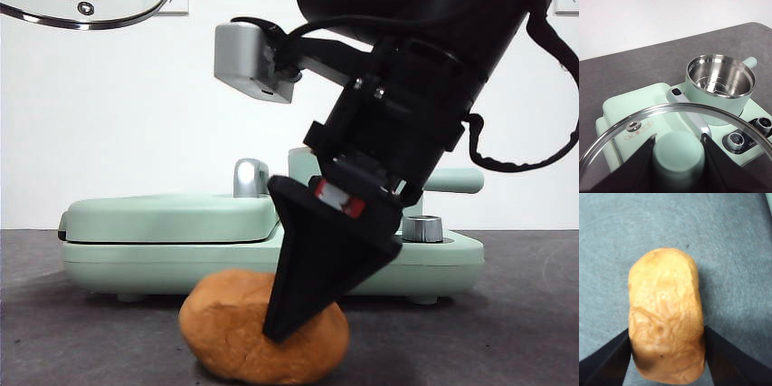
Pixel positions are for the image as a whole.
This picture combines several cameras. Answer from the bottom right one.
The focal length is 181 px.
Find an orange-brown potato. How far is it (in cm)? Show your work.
Location: (664, 310)
Opposite edges: (628, 318), (702, 314)
Size in the image = √((702 − 628)² + (318 − 314)²) = 74 px
True size ≈ 4.3 cm
Depth = focal length × true size ÷ size in the image = 181 × 4.3 ÷ 74 = 10.5 cm
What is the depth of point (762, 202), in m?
0.160
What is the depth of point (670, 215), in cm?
16.1
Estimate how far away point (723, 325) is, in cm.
14.8
